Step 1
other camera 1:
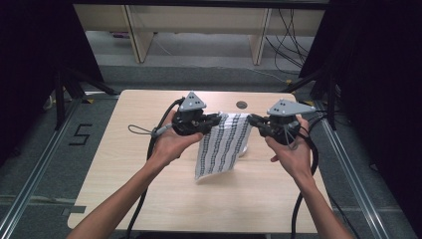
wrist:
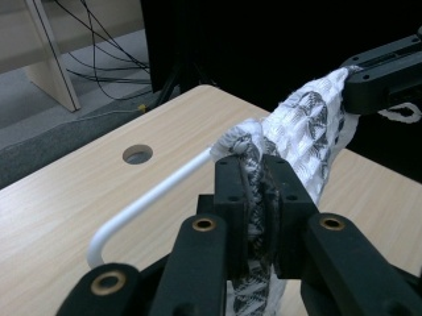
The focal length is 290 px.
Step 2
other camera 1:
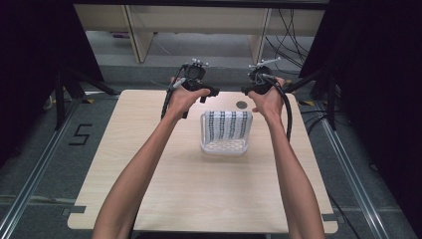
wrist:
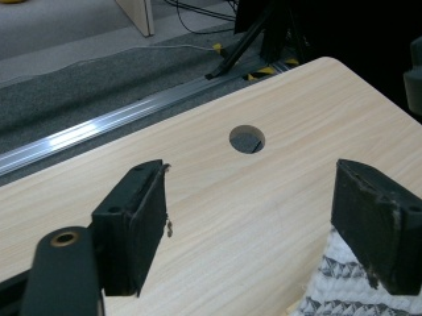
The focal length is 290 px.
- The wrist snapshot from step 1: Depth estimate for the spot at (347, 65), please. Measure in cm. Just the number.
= 14.7
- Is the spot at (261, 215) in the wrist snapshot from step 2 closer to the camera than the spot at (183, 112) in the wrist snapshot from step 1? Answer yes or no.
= yes
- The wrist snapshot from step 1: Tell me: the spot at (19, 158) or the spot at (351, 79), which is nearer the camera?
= spot at (351, 79)
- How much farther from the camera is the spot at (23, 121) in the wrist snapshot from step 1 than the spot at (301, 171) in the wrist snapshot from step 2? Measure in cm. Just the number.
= 125.9
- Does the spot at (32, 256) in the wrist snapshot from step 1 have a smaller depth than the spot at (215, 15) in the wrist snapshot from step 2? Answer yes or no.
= yes
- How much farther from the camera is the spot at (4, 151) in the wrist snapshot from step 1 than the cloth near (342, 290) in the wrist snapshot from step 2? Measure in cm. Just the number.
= 117.2
